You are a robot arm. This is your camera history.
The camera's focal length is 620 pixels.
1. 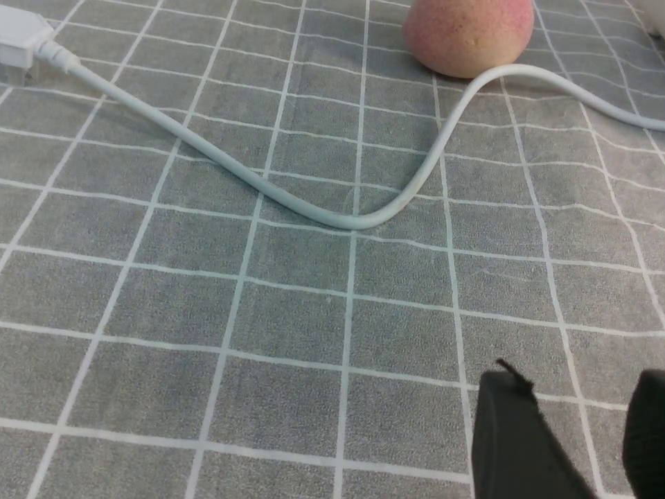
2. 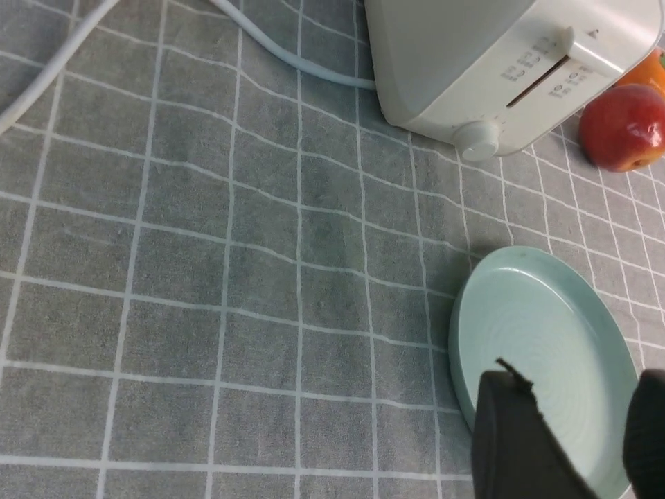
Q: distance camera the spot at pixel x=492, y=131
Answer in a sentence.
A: The camera's distance to the spot at pixel x=492, y=131 comes out to 43.7 cm.
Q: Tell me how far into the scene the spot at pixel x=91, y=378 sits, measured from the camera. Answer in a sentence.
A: From where the picture was taken, the spot at pixel x=91, y=378 is about 27.5 cm away.
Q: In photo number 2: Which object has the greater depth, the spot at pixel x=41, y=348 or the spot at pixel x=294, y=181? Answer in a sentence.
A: Depth comparison of the spot at pixel x=41, y=348 and the spot at pixel x=294, y=181: the farther is the spot at pixel x=294, y=181.
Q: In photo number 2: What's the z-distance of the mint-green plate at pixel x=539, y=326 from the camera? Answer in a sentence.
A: The mint-green plate at pixel x=539, y=326 appears at a camera distance of 48.0 cm.
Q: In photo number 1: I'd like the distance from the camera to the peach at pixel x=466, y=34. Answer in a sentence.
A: Along the camera's viewing axis, the peach at pixel x=466, y=34 is 38.0 cm out.
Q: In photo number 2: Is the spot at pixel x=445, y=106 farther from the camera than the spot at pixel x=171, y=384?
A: yes
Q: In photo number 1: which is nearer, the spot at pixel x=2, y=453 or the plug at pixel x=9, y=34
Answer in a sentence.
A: Measured from the camera, the closer of the spot at pixel x=2, y=453 and the plug at pixel x=9, y=34 is the spot at pixel x=2, y=453.
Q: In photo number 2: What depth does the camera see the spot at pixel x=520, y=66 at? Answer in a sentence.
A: From the lens, the spot at pixel x=520, y=66 is about 37.8 cm away.
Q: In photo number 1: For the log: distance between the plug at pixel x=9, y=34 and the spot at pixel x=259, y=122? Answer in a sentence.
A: The distance of the plug at pixel x=9, y=34 from the spot at pixel x=259, y=122 is about 12.6 cm.
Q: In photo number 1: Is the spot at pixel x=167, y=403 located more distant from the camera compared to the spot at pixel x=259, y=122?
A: no
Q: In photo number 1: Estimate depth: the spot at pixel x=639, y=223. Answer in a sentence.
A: The camera is separated from the spot at pixel x=639, y=223 by 34.0 cm.
